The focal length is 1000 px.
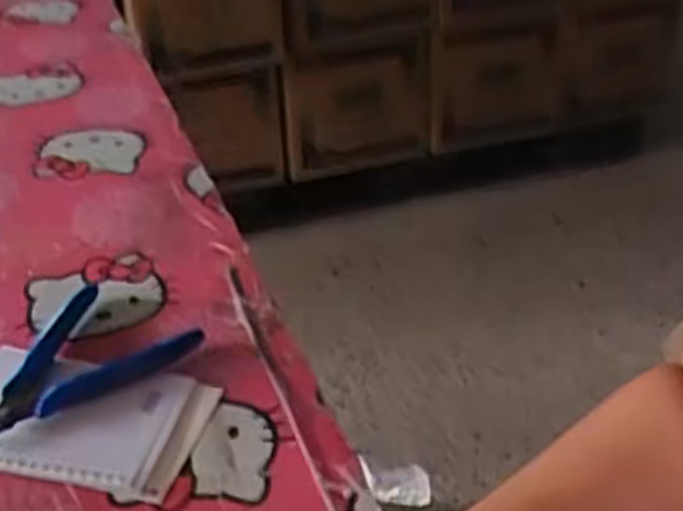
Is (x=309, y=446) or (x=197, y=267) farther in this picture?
(x=197, y=267)

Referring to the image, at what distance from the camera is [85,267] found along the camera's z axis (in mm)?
604

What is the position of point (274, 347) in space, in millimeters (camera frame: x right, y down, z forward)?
(-37, 50, 543)

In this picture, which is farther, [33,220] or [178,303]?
[33,220]

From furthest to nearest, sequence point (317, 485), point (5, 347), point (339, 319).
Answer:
point (339, 319) → point (5, 347) → point (317, 485)

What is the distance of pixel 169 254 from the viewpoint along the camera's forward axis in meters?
0.604

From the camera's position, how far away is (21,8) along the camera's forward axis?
3.183ft

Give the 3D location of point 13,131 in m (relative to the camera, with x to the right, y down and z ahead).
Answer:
(-0.250, -0.095, 0.754)

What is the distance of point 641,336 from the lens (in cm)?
190.2

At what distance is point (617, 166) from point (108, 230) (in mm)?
1819

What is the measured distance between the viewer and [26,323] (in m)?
0.557

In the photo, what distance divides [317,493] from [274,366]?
9.1 centimetres

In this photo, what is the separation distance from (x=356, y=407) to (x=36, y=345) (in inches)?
47.33

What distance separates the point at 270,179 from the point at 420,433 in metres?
0.710

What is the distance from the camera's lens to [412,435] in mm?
1690

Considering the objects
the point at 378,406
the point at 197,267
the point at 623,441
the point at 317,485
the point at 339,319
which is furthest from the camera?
the point at 339,319

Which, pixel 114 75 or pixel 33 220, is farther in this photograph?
pixel 114 75

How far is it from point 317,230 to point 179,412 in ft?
5.228

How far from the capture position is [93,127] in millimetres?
754

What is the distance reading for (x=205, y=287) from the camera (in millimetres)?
582

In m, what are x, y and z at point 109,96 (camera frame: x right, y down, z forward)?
(-0.188, -0.129, 0.805)

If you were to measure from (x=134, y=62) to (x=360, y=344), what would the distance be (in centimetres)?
103.4

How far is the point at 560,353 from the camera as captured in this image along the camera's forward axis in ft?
6.047
